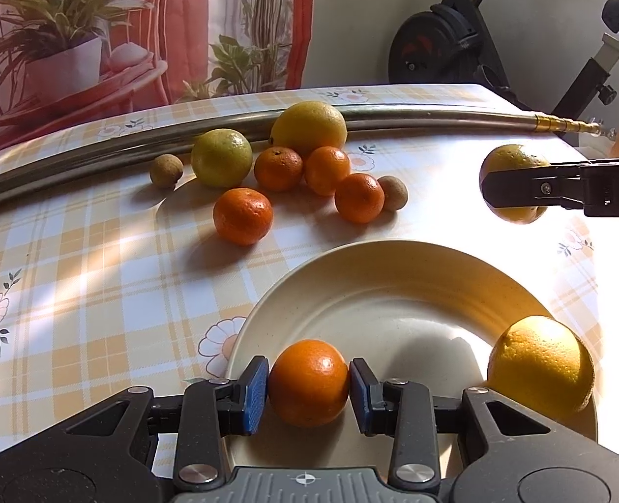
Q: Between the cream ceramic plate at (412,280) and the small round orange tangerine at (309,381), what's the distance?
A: 4.4 in
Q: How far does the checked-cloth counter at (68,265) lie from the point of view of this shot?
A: 8.4 in
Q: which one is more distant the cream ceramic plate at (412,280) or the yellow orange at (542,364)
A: the cream ceramic plate
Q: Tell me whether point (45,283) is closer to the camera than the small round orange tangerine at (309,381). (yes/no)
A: no
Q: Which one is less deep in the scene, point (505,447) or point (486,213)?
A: point (505,447)
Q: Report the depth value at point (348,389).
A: 5.4 in
